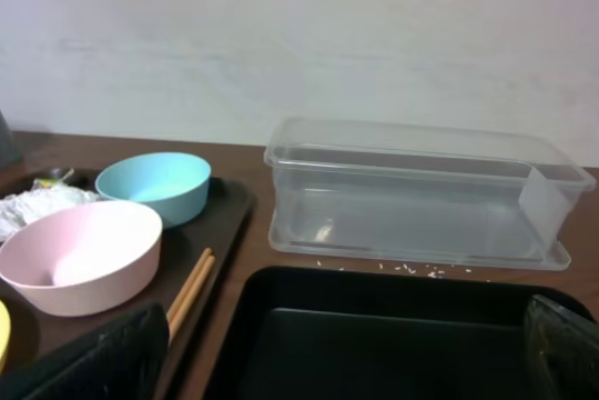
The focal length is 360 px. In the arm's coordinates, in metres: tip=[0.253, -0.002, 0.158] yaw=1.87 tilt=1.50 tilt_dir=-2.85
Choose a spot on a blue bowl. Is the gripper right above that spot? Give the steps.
Blue bowl: at (153, 186)
Going straight down, the gripper lands: below the image
Error right in the image ≈ -0.226 m
Error up in the image ≈ 0.332 m
Image right, in the arm's axes = (cos(yaw), sin(yaw)) = (cos(1.87), sin(1.87)) = (-0.295, 0.956)
Image up, in the arm's axes = (-sin(yaw), cos(yaw)) = (-0.956, -0.295)
Move = error right × image right + error up × image up = -0.226 × (-0.295, 0.956) + 0.332 × (-0.956, -0.295) = (-0.251, -0.314) m
Goal = tip + move = (0.253, -0.002) + (-0.251, -0.314) = (0.002, -0.316) m
Distance to move = √((-0.251)² + (-0.314)²) = 0.402 m
Lined up (within 0.02 m)? 0.402 ≥ 0.02, so no
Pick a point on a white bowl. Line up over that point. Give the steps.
White bowl: at (81, 256)
Going straight down, the gripper lands: below the image
Error right in the image ≈ -0.238 m
Error up in the image ≈ 0.202 m
Image right, in the arm's axes = (cos(yaw), sin(yaw)) = (cos(1.87), sin(1.87)) = (-0.295, 0.956)
Image up, in the arm's axes = (-sin(yaw), cos(yaw)) = (-0.956, -0.295)
Move = error right × image right + error up × image up = -0.238 × (-0.295, 0.956) + 0.202 × (-0.956, -0.295) = (-0.123, -0.287) m
Goal = tip + move = (0.253, -0.002) + (-0.123, -0.287) = (0.130, -0.289) m
Distance to move = √((-0.123)² + (-0.287)²) = 0.312 m
Lined up before moving (within 0.02 m)? 0.312 ≥ 0.02, so no
